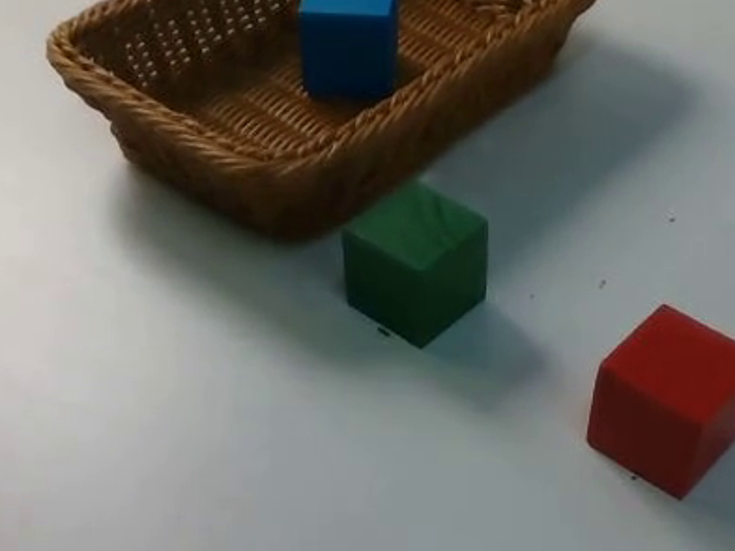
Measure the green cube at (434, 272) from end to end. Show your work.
True size ≈ 7.5 cm
Endpoints: (354, 222), (479, 300)
Size in pixels = √((479 - 354)² + (300 - 222)²) = 147 px
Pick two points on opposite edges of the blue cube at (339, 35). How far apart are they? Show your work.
True size ≈ 5.4 cm
Endpoints: (300, 35), (397, 35)
Size in pixels = 397 - 300 = 97 px
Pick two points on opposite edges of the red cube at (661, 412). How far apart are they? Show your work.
True size ≈ 6.8 cm
Endpoints: (629, 467), (711, 329)
Size in pixels = √((711 - 629)² + (467 - 329)²) = 161 px
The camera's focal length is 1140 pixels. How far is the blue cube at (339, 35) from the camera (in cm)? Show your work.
Distance = focal length · true size / size in pixels = 1140 · 5.4 / 97 = 63.5 cm
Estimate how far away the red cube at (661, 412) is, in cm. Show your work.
Distance = focal length · true size / size in pixels = 1140 · 6.8 / 161 = 48.1 cm
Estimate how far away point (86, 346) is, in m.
0.557
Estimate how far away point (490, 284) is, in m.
0.580
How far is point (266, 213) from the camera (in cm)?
58.2
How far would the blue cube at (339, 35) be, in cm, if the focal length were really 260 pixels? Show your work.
Distance = focal length · true size / size in pixels = 260 · 5.4 / 97 = 14.5 cm
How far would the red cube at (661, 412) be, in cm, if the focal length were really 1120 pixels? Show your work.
Distance = focal length · true size / size in pixels = 1120 · 6.8 / 161 = 47.3 cm
